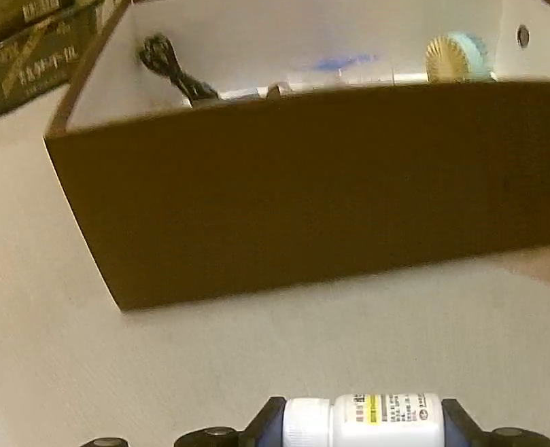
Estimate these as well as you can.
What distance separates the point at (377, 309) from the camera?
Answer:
27.0 centimeters
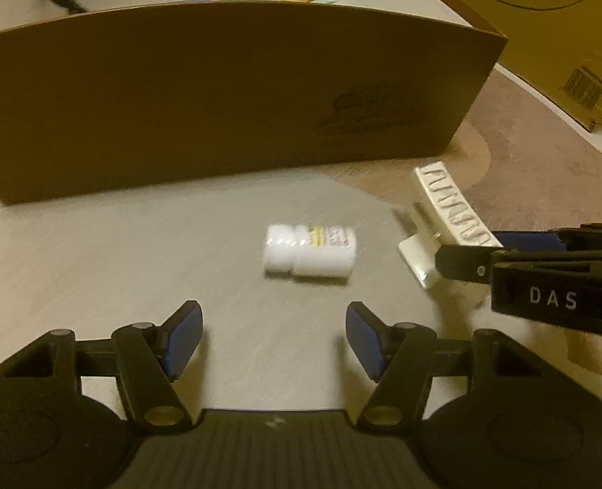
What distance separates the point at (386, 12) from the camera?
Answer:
16.2 centimeters
